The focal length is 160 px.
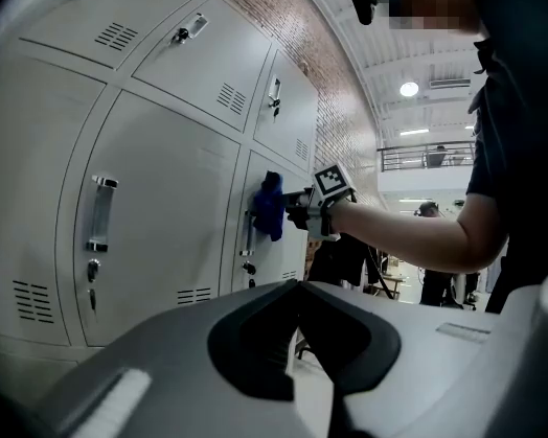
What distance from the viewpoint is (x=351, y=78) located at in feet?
8.402

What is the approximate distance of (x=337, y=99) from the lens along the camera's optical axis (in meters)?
1.897

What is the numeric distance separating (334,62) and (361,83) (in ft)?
5.772

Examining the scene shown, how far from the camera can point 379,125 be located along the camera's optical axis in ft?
12.722

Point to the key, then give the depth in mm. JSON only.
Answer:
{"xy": [250, 269], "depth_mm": 361}

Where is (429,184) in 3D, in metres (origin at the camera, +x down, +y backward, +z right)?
(-0.850, -2.900, 4.035)

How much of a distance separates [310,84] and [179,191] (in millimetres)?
718

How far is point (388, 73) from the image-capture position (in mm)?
2386

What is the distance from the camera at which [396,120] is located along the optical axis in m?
3.410

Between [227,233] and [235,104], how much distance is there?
0.996 feet

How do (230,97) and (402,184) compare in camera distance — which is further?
(402,184)

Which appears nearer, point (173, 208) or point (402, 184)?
point (173, 208)

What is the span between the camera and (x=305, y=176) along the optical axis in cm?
54.2

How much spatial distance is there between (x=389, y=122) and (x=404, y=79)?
4.753 feet

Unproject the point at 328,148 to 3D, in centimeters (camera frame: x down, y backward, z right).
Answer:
(-85.1, -171.6, 65.1)

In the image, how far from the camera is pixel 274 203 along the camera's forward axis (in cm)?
37.2

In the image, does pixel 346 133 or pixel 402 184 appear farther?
pixel 402 184

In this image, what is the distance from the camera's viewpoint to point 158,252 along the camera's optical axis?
242 mm
